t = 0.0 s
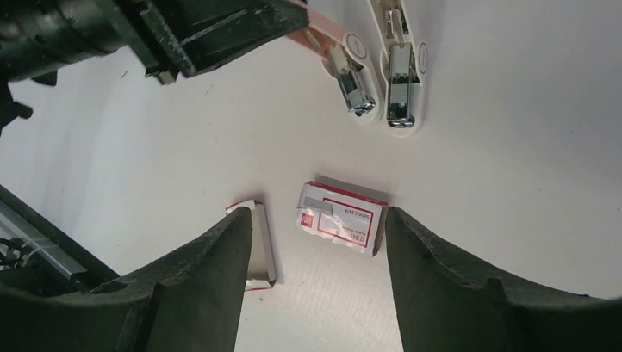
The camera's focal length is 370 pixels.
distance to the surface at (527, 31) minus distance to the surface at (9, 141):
-15 in
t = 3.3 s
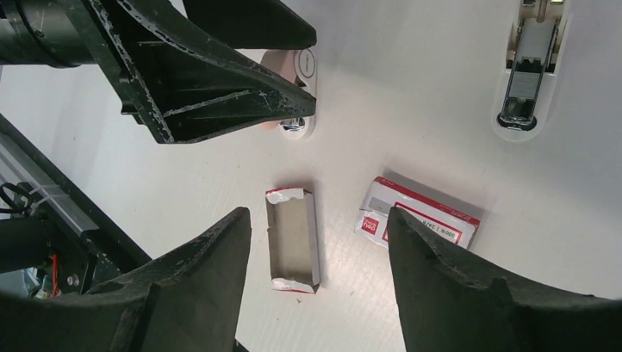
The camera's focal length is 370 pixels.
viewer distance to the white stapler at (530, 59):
7 in
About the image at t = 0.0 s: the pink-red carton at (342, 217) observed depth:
11 in
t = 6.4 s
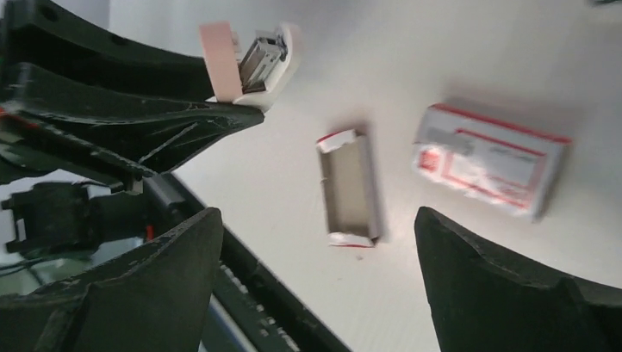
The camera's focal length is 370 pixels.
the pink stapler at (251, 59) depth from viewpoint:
8 in
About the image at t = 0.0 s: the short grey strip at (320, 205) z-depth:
11 in
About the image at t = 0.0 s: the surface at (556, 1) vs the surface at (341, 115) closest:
the surface at (556, 1)
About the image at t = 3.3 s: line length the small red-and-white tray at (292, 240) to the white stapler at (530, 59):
8 in
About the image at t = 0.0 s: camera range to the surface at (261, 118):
13 in
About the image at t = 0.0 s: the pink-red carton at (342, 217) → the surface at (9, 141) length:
24 in
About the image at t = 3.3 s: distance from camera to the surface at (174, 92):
7 in
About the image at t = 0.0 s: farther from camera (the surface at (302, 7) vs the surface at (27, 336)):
the surface at (302, 7)
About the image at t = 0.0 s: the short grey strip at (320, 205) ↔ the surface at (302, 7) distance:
5 in
